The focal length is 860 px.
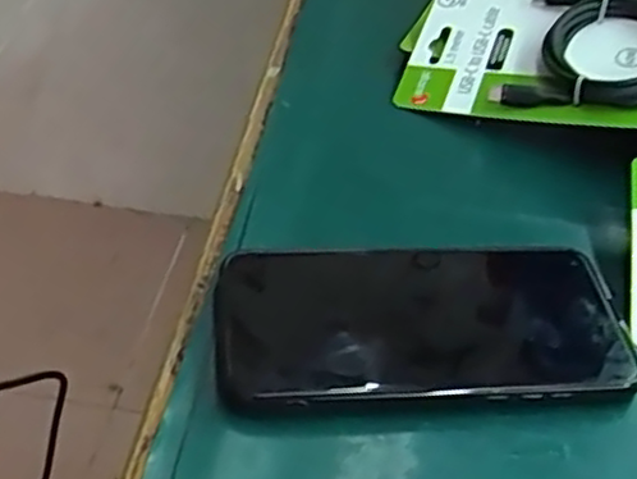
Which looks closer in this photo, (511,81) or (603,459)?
(603,459)

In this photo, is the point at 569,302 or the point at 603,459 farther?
the point at 569,302

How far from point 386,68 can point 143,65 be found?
3.254 ft

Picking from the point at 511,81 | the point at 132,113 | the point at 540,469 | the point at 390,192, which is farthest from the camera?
the point at 132,113

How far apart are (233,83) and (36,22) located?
351 millimetres

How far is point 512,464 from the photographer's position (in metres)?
0.300

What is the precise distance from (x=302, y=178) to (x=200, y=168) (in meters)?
0.938

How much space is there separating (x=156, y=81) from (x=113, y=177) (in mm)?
211

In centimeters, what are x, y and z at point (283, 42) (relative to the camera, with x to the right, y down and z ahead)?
(-2.1, -11.7, 51.4)

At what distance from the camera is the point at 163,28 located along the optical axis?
1.377m

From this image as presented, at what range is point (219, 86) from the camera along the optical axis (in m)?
1.385

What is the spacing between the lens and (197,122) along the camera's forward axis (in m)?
1.435

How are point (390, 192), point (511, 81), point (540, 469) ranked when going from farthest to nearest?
point (390, 192) > point (511, 81) > point (540, 469)

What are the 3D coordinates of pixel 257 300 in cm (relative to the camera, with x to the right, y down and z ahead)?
(-2.4, 2.4, 34.4)

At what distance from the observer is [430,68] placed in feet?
1.592

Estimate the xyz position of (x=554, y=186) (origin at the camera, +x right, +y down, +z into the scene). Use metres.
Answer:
(0.130, -0.029, 0.474)

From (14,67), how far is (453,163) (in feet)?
3.847

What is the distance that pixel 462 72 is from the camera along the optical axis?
473 millimetres

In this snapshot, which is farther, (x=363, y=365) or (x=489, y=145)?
(x=489, y=145)

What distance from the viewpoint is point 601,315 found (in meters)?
0.346

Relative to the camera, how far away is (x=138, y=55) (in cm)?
141.9

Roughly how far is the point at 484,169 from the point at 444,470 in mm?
227

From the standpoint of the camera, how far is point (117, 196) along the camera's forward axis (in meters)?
1.546
